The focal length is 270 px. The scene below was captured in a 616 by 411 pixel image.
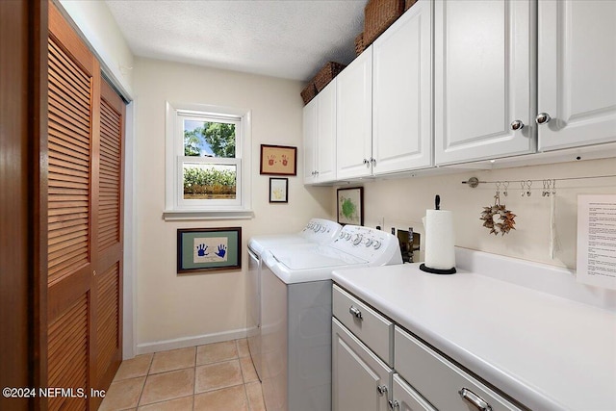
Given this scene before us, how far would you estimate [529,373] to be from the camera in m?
0.56

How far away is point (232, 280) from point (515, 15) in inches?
99.2

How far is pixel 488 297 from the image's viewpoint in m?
0.98

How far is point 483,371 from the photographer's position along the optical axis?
24.1 inches

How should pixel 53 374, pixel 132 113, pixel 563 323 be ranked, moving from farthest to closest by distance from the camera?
1. pixel 132 113
2. pixel 53 374
3. pixel 563 323

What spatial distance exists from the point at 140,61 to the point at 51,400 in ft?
7.69

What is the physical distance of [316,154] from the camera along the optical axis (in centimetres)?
236

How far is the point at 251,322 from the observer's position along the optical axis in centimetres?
228

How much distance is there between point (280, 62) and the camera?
2.33 m

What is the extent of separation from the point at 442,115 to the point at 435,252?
626mm

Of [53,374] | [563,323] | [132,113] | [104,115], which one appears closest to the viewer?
[563,323]

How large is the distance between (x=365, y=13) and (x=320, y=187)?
1533mm

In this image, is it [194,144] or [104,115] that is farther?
[194,144]

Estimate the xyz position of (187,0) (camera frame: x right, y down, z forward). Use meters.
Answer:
(-0.71, -1.20, 1.60)

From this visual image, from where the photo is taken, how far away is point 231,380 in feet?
6.50

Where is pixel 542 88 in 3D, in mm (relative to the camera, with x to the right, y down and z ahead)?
(674, -338, 781)

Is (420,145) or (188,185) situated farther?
(188,185)

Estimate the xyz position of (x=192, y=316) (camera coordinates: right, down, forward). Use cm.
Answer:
(-104, 99, 243)

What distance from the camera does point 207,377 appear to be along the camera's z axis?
2.01 meters

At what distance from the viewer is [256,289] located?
2.06 meters

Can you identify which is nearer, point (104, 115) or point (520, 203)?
point (520, 203)

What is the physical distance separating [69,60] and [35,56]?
1.03 m

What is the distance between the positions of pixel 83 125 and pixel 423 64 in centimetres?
169
